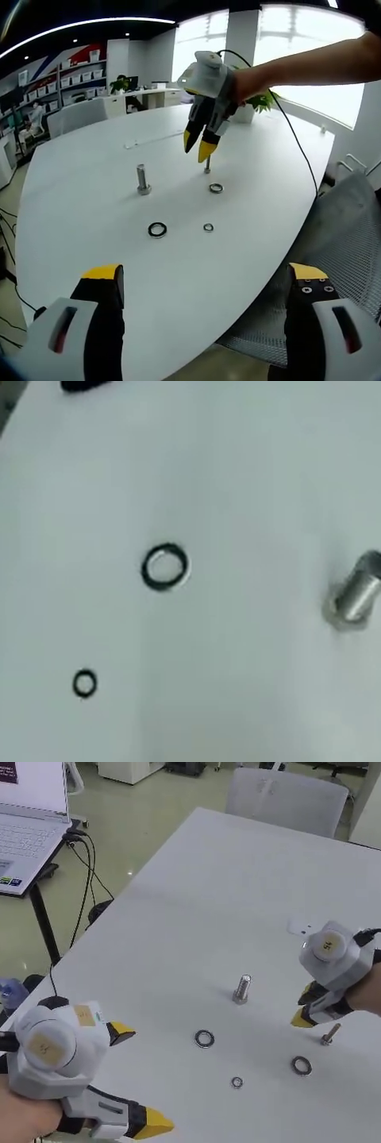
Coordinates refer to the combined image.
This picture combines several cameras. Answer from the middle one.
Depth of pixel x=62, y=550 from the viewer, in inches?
10.4 in, roughly.
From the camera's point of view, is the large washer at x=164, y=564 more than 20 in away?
No.
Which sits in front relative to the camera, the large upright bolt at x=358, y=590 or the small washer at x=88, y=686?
That would be the large upright bolt.
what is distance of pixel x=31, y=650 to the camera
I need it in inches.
Somewhere near 9.2 in.
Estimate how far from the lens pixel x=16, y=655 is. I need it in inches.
I'd say 9.2 in.
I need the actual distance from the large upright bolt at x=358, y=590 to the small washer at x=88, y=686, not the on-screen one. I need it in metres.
0.171 m or so.
